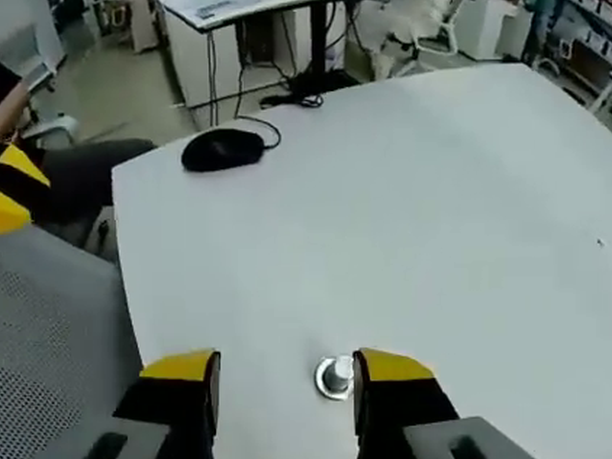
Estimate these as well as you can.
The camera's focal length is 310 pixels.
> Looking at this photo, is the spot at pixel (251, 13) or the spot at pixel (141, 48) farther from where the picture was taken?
the spot at pixel (141, 48)
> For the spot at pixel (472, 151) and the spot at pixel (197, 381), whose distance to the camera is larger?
the spot at pixel (472, 151)
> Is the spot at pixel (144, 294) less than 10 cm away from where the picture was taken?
no
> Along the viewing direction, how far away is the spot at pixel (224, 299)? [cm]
28 cm
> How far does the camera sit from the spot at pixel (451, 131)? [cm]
45 cm
